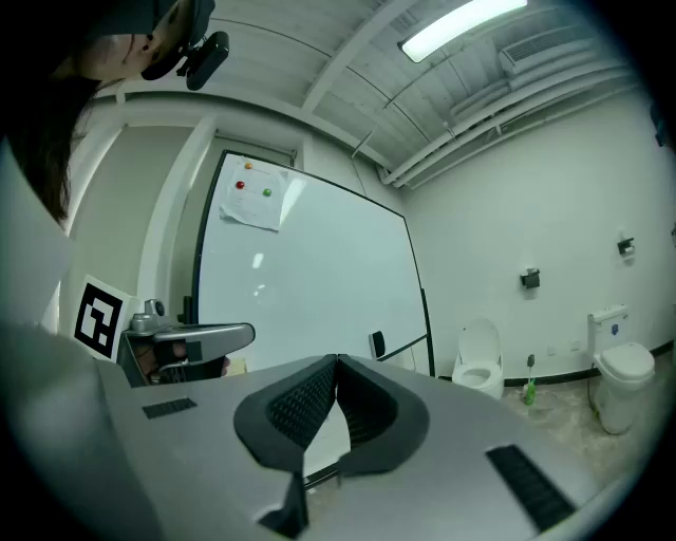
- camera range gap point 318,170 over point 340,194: 0.44 m
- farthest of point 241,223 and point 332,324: Point 332,324
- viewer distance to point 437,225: 1.76 m
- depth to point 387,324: 0.75 m
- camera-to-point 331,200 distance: 0.73 m
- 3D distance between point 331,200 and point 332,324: 0.57 m
